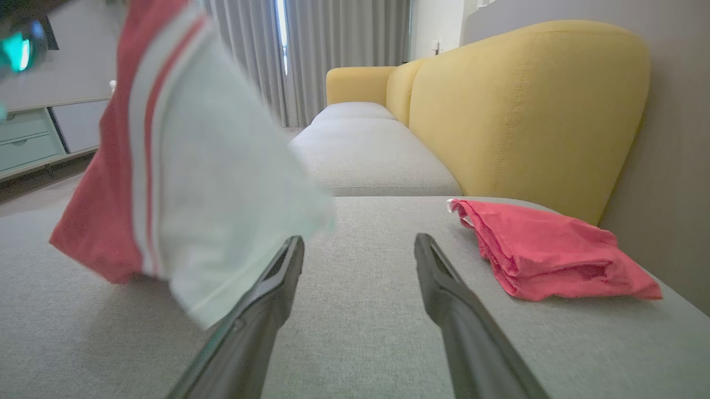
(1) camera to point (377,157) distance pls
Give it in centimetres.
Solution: Estimated at 77.9 centimetres.
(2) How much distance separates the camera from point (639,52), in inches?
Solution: Point (639,52) sits about 19.2 inches away.
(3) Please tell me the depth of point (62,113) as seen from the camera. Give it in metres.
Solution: The camera is 1.759 metres from point (62,113).
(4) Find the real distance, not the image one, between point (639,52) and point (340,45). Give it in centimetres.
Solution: Around 332.3 centimetres, point to point.
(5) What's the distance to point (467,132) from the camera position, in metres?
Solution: The camera is 0.709 metres from point (467,132).
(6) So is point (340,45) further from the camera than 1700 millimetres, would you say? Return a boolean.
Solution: true
